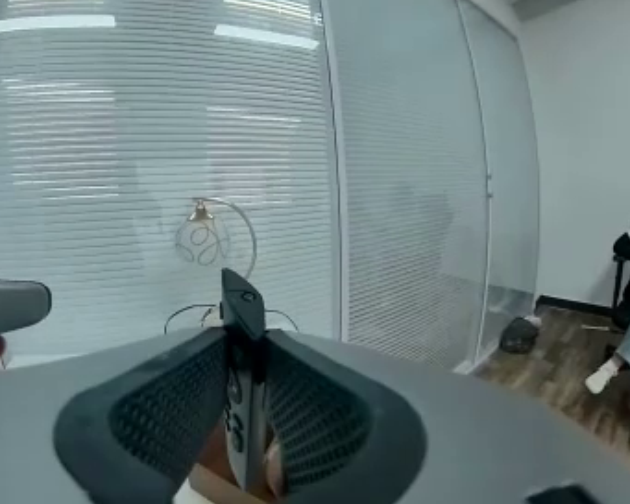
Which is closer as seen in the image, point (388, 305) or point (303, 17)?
point (303, 17)

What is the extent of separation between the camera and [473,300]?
1562mm

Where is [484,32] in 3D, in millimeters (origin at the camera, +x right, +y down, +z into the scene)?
(1225, -1360, 1433)

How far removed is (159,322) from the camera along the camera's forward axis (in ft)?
2.32

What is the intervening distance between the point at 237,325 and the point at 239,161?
0.74 m

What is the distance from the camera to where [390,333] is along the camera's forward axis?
3.990ft

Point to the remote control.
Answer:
[242,418]

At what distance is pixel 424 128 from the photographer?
1150 millimetres

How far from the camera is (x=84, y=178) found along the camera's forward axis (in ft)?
1.76

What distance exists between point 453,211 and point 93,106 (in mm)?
1501

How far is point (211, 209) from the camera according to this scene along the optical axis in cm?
74.5

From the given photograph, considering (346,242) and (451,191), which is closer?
(346,242)

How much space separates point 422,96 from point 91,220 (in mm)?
1353

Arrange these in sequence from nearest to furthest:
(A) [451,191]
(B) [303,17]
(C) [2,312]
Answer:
1. (C) [2,312]
2. (B) [303,17]
3. (A) [451,191]

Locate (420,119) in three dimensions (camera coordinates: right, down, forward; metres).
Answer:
(0.482, -0.556, 1.132)

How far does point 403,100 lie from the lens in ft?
3.50

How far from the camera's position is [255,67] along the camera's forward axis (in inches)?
28.49

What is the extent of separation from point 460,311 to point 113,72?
1822 millimetres
